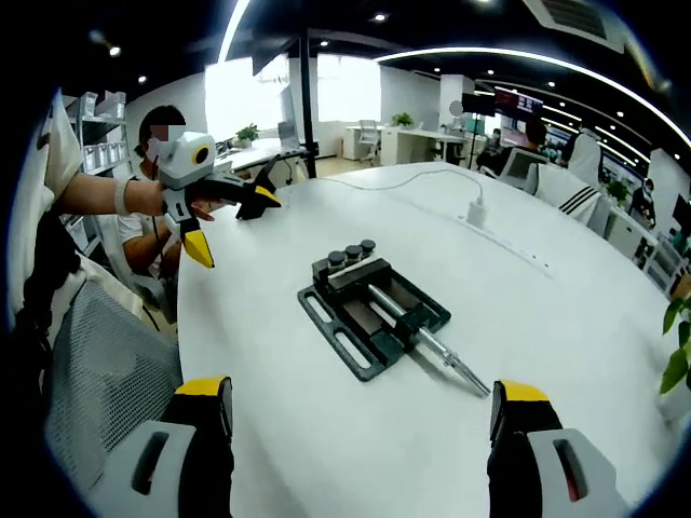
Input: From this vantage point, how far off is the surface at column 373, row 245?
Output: 27.8 cm
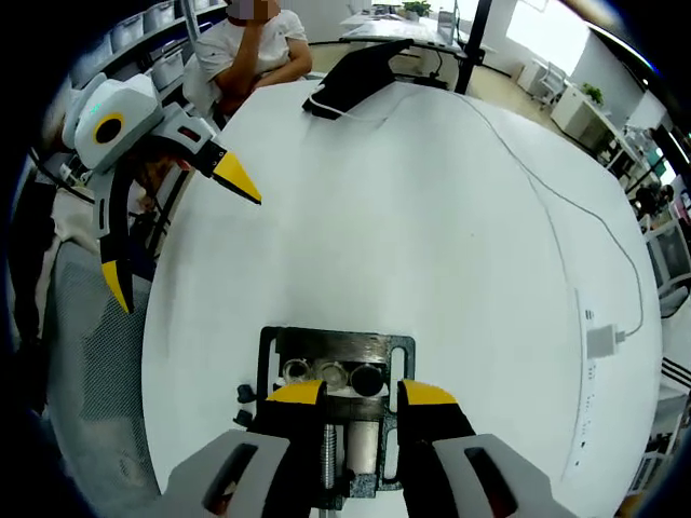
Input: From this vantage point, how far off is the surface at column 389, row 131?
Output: 29.2 cm
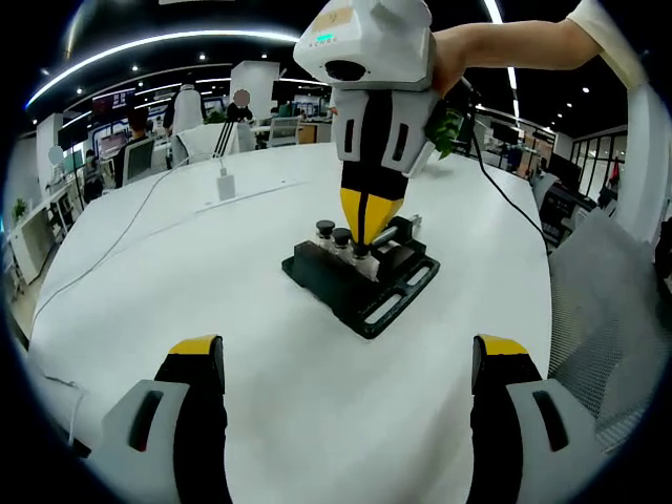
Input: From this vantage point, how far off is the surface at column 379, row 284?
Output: 21.2 cm
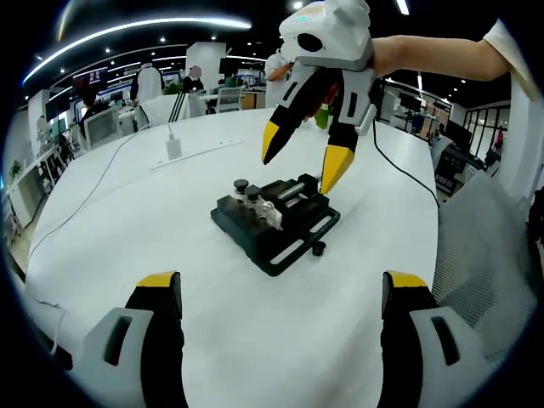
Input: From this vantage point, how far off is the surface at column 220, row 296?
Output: 15.5 cm
